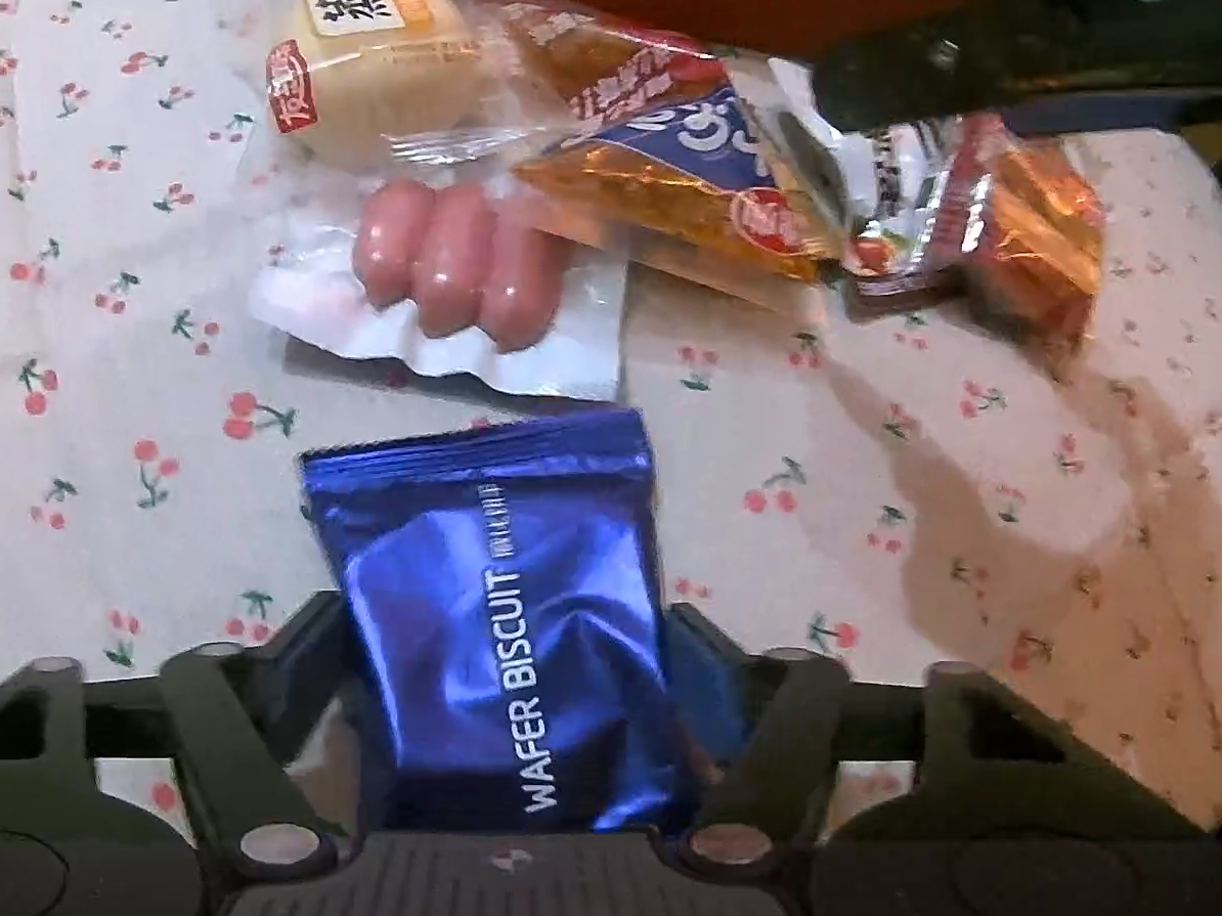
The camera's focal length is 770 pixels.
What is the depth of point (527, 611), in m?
0.142
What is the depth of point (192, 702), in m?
0.086
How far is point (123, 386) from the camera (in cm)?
17.8
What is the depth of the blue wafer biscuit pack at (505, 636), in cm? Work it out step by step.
Actual size: about 5.8 cm
Edges: (363, 657), (663, 613)
Apparent size = sqrt((663 - 363)^2 + (657 - 613)^2) = 303 px
Depth = focal length * actual size / apparent size = 770 * 5.8 / 303 = 14.7 cm
